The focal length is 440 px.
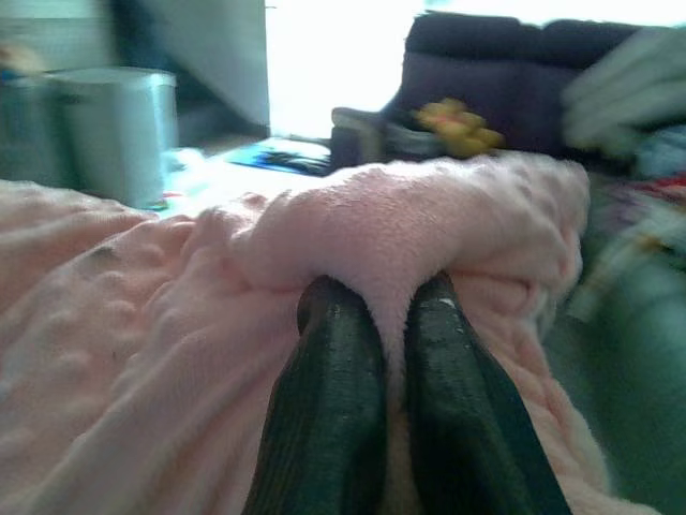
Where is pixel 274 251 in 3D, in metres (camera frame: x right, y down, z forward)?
(-0.015, -0.001, 0.095)

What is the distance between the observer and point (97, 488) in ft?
0.27

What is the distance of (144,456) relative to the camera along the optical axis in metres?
0.08

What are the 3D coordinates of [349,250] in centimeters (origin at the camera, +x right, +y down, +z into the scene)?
(0.1, -0.1, 7.7)

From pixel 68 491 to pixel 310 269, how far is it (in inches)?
2.39

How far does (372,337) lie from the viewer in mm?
67

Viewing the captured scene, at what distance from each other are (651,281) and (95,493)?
41.93 inches

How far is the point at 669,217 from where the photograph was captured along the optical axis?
3.188ft

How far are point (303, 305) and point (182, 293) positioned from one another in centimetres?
5.3

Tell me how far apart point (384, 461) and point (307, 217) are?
4.6 cm

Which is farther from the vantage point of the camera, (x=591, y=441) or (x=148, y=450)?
(x=591, y=441)

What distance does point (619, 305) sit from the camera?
94.2 centimetres

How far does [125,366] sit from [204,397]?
1.20 inches

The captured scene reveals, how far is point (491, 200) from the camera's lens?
0.10 metres

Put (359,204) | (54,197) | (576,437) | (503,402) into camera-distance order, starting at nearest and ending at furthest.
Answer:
(503,402) → (359,204) → (576,437) → (54,197)

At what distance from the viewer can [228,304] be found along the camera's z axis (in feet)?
0.35

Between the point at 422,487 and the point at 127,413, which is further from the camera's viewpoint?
the point at 127,413

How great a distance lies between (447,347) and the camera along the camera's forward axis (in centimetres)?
6.5

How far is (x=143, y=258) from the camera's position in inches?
5.78

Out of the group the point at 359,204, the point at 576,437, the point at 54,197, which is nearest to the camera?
the point at 359,204

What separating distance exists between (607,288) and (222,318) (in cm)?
110.9

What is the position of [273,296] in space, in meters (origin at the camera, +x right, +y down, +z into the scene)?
(-0.017, 0.010, 0.102)

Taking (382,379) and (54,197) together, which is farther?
(54,197)
